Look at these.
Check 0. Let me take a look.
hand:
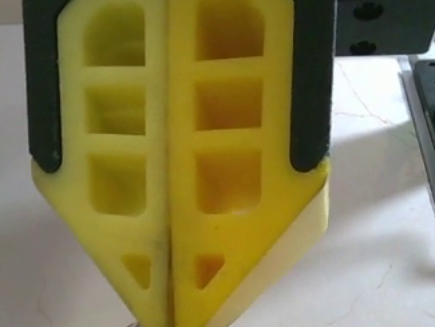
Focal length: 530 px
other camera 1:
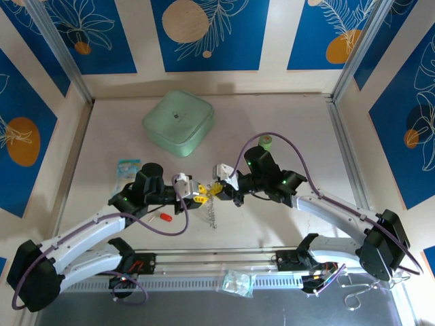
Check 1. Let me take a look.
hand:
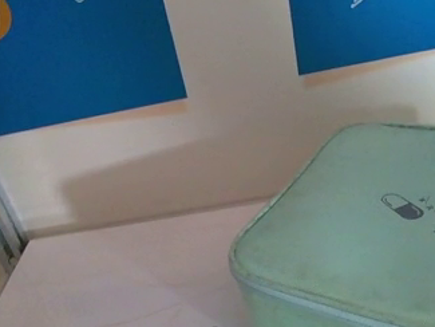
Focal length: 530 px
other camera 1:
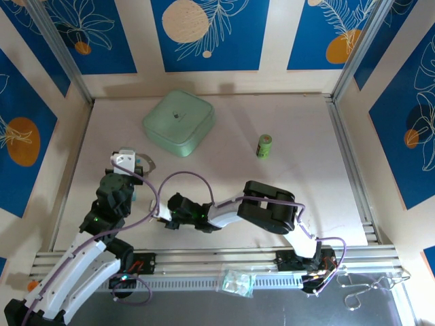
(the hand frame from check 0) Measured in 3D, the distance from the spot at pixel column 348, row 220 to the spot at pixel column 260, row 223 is 11.8 in.
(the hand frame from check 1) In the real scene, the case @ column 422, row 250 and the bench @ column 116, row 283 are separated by 12.4 in, point to point.
